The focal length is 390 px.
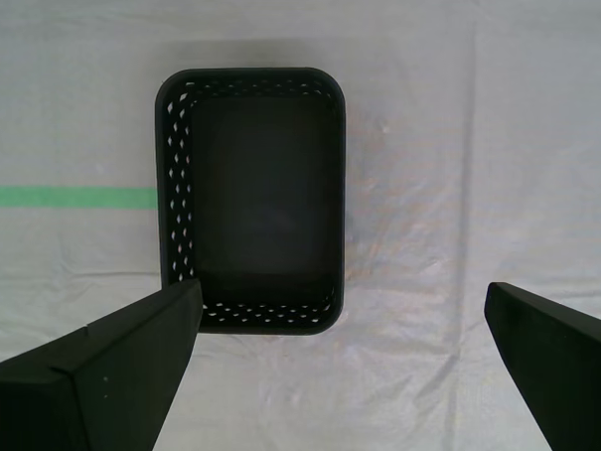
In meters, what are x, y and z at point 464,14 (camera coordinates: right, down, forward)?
(0.132, -0.170, 0.306)

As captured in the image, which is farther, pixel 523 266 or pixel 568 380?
pixel 523 266

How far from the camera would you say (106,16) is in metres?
0.329

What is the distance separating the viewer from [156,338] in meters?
0.082

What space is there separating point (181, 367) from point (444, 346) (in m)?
0.300

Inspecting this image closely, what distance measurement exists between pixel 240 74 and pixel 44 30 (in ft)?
0.644

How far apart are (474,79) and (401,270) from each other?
169mm

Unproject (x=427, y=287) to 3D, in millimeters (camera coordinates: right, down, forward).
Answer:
(111, 54, 335)

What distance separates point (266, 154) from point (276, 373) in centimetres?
19.7

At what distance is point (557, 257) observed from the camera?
0.323 meters

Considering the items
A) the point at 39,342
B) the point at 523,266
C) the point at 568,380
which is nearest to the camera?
the point at 568,380

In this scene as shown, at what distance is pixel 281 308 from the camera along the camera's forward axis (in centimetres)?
33.1

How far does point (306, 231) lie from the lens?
33.5 cm

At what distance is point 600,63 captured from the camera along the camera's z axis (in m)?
0.302

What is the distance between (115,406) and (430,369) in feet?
1.072

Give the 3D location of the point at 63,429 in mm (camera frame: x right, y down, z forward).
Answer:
(-35, 30, 57)

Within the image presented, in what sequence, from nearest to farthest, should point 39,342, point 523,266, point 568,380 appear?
point 568,380 < point 523,266 < point 39,342

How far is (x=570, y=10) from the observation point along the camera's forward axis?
29.9 centimetres

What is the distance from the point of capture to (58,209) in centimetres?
35.3

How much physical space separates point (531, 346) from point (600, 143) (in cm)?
31.1

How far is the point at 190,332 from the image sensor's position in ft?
0.326

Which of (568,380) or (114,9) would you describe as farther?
(114,9)
